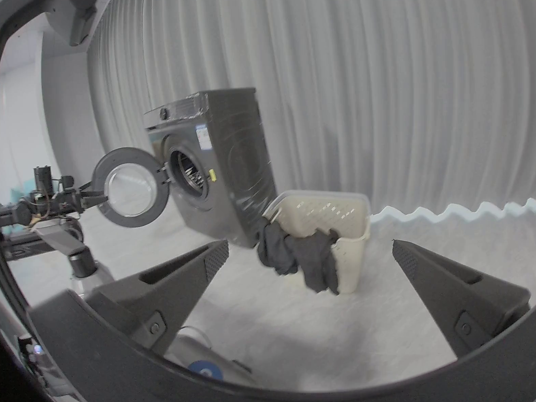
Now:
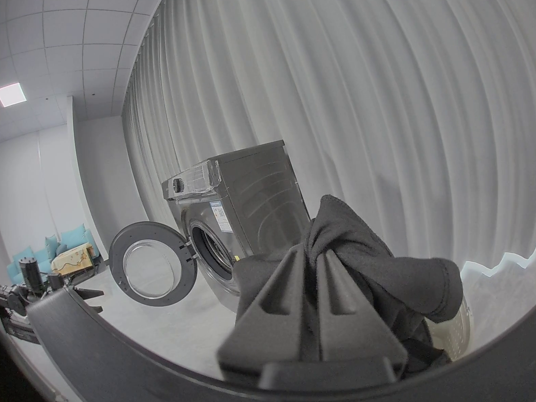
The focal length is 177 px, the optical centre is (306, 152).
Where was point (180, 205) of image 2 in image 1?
[163, 131]
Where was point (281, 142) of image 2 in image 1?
[253, 89]
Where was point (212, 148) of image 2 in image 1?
[187, 89]
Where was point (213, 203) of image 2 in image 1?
[198, 126]
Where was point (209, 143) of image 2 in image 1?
[185, 84]
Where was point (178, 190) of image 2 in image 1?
[165, 118]
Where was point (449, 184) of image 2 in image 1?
[374, 140]
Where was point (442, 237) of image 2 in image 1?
[366, 181]
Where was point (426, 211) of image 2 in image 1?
[355, 158]
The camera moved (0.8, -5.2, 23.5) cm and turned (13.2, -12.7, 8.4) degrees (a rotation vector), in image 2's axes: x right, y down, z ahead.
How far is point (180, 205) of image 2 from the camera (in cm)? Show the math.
Same point in image 1: (163, 131)
Lens distortion: too large to triangulate
Depth by eye ≈ 68.2 cm
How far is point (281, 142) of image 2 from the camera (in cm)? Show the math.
Same point in image 1: (253, 89)
Lens distortion: small
With the camera's turn undone = (253, 89) rotated by (-13.2, 12.7, -8.4) degrees = (290, 139)
Shift in x = 290 − 281 = 9 px, too small to triangulate
Depth by eye ≈ 82.8 cm
